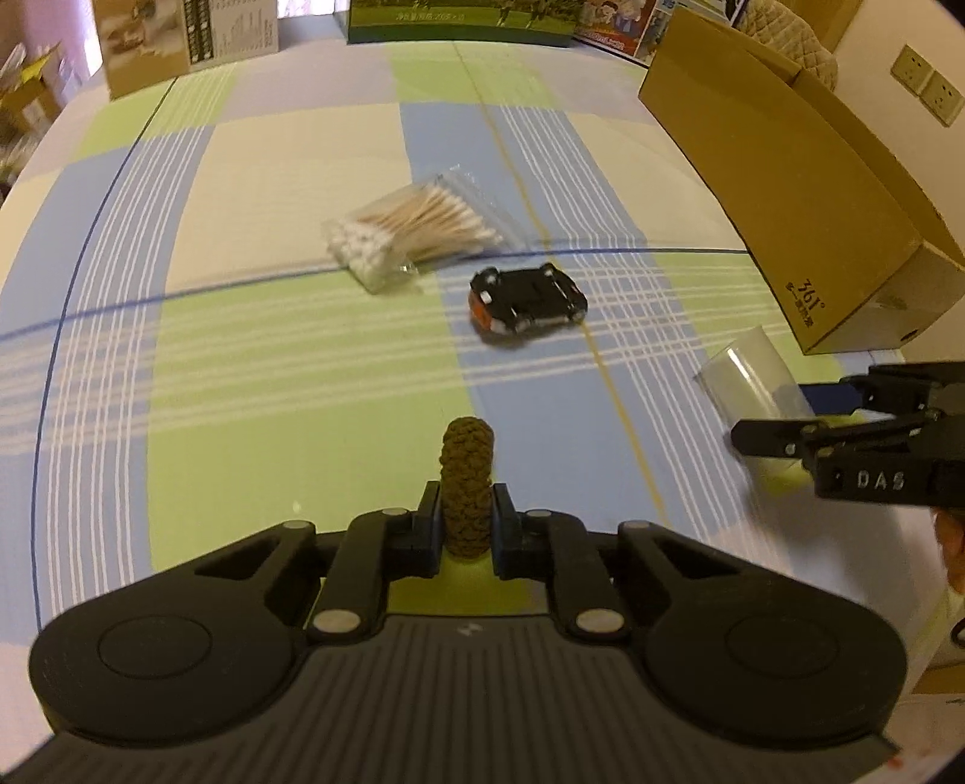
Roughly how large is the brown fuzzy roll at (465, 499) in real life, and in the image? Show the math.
Actual size: about 4.4 cm
Endpoints: (463, 558), (468, 417)
Apparent size = sqrt((468 - 463)^2 + (558 - 417)^2) = 141 px
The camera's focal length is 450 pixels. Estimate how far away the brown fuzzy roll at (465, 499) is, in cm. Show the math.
Distance from the camera = focal length * actual size / apparent size = 450 * 4.4 / 141 = 14.0 cm
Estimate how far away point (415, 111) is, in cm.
30.2
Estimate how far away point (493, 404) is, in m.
0.20
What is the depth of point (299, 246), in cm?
22.3
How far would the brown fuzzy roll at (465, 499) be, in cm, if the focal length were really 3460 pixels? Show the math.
Distance from the camera = focal length * actual size / apparent size = 3460 * 4.4 / 141 = 108.0 cm
